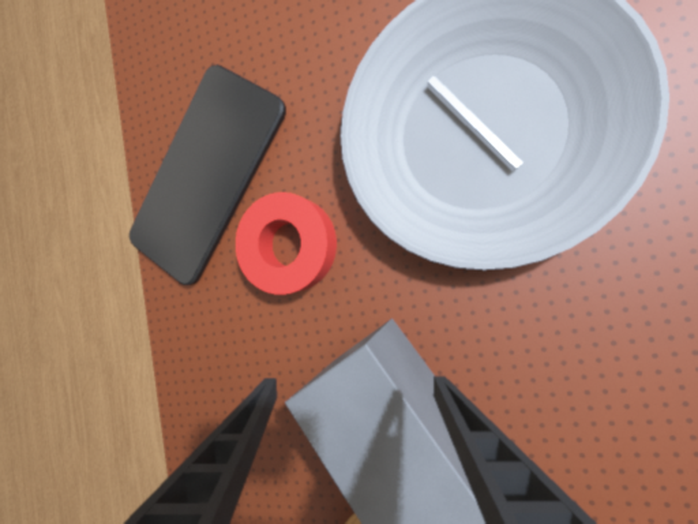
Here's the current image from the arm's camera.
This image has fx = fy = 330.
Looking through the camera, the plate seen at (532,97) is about 0.189 metres away.
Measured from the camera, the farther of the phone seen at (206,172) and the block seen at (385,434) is the phone.
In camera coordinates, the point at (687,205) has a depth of 0.171 metres.
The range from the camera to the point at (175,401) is 0.265 metres.
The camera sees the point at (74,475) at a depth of 1.165 metres.
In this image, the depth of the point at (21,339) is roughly 1.249 metres.
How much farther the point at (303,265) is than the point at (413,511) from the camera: 0.074 metres.
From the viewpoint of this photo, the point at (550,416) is 0.189 metres away.
